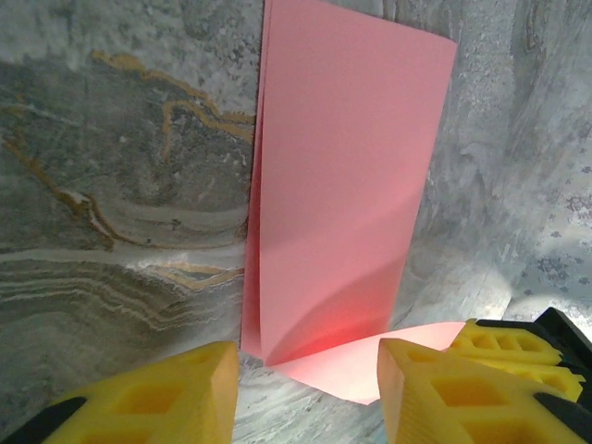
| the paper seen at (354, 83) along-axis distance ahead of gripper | 46 millimetres |
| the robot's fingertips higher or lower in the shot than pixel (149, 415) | higher |
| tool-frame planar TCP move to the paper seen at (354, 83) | right 14 millimetres, up 63 millimetres |
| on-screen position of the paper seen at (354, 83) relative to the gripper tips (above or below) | above |
